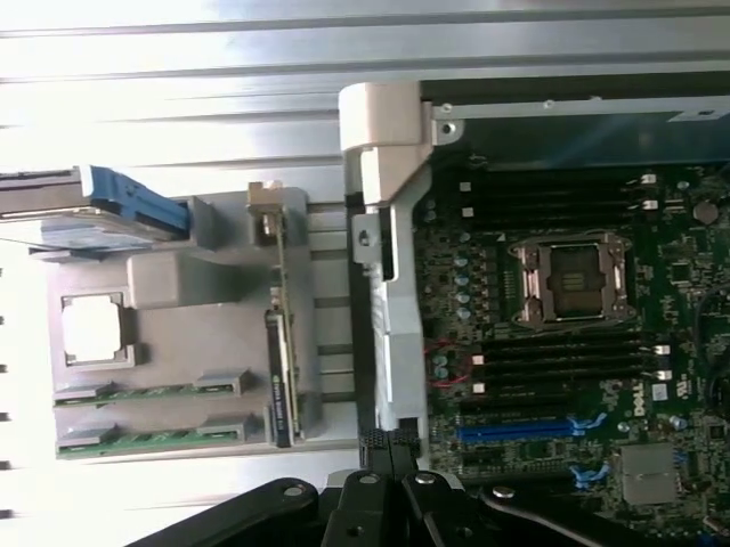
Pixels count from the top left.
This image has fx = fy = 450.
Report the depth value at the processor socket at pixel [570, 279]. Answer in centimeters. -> The range from the camera to the processor socket at pixel [570, 279] is 35.9 cm.
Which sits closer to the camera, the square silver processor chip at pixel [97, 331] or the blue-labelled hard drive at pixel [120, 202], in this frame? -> Between the blue-labelled hard drive at pixel [120, 202] and the square silver processor chip at pixel [97, 331], the nearer to the camera turns out to be the blue-labelled hard drive.
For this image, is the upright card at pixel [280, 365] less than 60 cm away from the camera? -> yes
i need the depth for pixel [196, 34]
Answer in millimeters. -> Pixel [196, 34] appears at a camera distance of 380 mm.
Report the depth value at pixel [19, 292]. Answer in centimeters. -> In this image, the depth of pixel [19, 292] is roughly 37.1 cm.
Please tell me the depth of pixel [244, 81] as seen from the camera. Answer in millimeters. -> From the lens, pixel [244, 81] is about 379 mm away.
